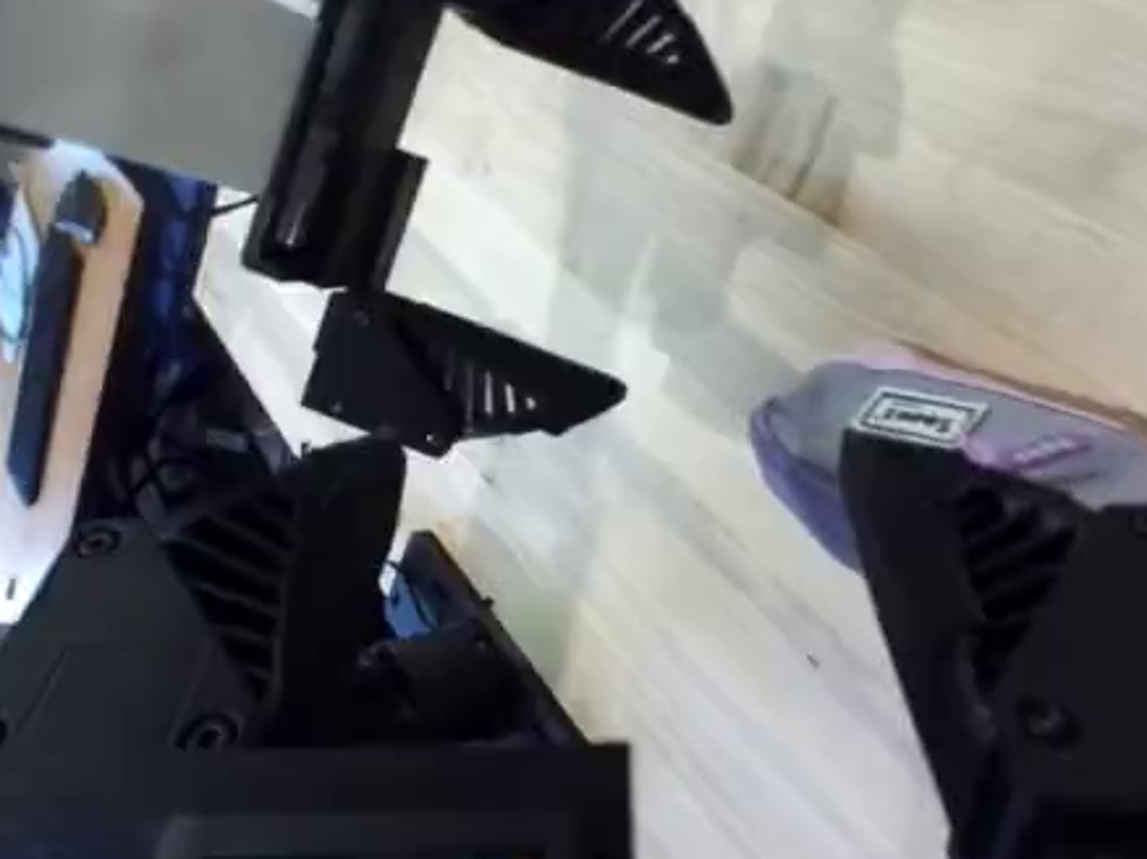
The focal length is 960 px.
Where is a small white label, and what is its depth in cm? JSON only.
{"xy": [904, 415], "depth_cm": 30.7}
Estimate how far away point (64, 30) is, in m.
0.229
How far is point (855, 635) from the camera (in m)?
0.380
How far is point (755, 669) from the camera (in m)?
0.416
